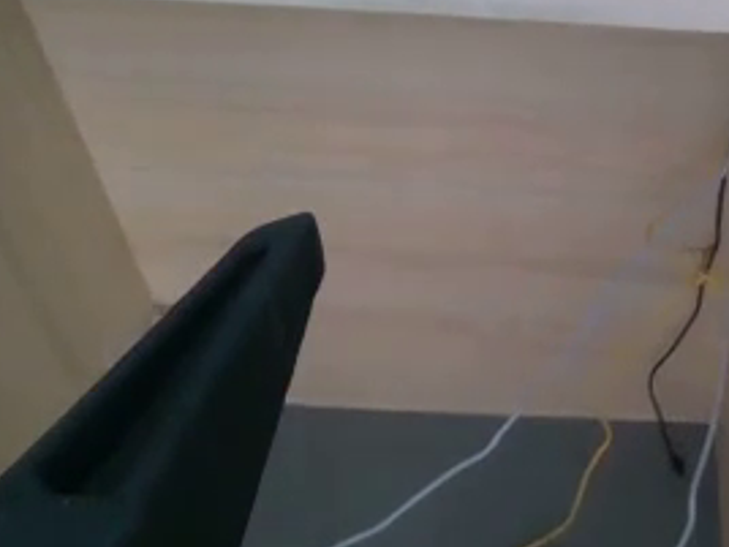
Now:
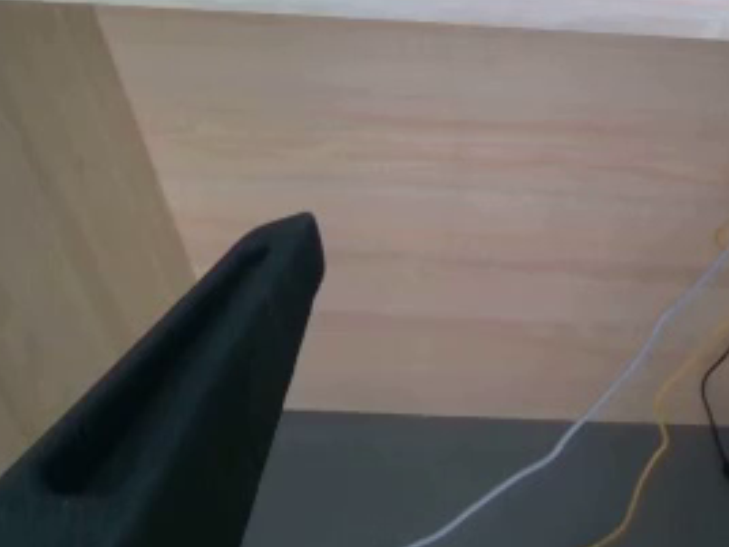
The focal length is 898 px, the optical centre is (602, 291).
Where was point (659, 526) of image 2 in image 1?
[605, 521]
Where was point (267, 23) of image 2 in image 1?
[193, 15]
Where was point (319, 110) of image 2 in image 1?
[249, 102]
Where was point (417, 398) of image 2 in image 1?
[366, 392]
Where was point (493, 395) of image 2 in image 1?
[442, 390]
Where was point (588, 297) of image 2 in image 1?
[530, 292]
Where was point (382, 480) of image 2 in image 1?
[328, 473]
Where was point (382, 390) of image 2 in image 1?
[331, 384]
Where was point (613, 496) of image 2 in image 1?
[559, 491]
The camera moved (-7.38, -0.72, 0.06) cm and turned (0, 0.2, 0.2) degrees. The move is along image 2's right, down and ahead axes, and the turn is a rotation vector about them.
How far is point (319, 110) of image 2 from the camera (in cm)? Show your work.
Match in image 1: (249, 102)
Lens distortion: small
Corrected for the turn = (249, 102) rotated by (0, -0.2, -0.2) degrees = (245, 103)
Disparity in x = 245 - 319 = -74 px
Pixels from centre = 245 - 602 = -357 px
Depth = (focal length × move right - pixels from centre × move ahead) / disparity = (898 × (-7.38) - (-357) × 0.06) / (-74) = (-6627.24 - (-21.42)) / (-74) = -6605.82 / (-74) = 89.3 cm
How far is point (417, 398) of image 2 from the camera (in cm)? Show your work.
Match in image 1: (366, 392)
Lens distortion: small
Corrected for the turn = (366, 392) rotated by (0, -0.2, -0.2) degrees = (363, 393)
Disparity in x = 363 - 417 = -54 px
Pixels from centre = 363 - 602 = -239 px
Depth = (focal length × move right - pixels from centre × move ahead) / disparity = (898 × (-7.38) - (-239) × 0.06) / (-54) = (-6627.24 - (-14.34)) / (-54) = -6612.9 / (-54) = 122.5 cm
